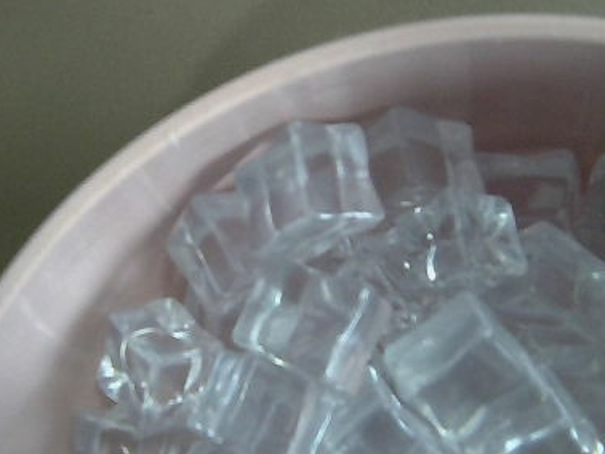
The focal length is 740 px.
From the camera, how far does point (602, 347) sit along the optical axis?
0.17m

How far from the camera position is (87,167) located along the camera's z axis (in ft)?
0.69

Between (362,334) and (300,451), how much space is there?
29 mm

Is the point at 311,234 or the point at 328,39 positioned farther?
the point at 328,39

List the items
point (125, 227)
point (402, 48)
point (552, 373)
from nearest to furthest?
point (402, 48) < point (125, 227) < point (552, 373)

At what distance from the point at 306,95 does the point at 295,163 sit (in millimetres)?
27

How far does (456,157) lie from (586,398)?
0.06m

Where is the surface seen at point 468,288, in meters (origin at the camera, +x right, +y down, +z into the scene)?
(0.035, 0.013, 0.160)

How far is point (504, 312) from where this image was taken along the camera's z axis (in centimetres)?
16.2

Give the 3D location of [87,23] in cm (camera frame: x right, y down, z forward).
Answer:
(-6.0, -5.7, 20.4)

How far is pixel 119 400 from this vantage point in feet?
0.56

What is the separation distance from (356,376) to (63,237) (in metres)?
0.07

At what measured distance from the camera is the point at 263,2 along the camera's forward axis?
20.3 cm

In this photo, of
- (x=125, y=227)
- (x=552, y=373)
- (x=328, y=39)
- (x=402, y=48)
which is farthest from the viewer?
(x=328, y=39)

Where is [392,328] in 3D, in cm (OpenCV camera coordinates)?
(1.9, 2.1, 15.8)

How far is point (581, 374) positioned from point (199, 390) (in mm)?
83

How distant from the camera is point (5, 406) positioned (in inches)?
5.47

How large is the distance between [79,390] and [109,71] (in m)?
0.09

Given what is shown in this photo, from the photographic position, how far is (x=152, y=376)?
16.5 cm

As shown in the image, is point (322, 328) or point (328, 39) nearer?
point (322, 328)

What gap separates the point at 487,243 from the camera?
0.16m

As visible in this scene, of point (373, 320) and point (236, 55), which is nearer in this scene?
point (373, 320)

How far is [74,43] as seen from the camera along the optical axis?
8.05 inches
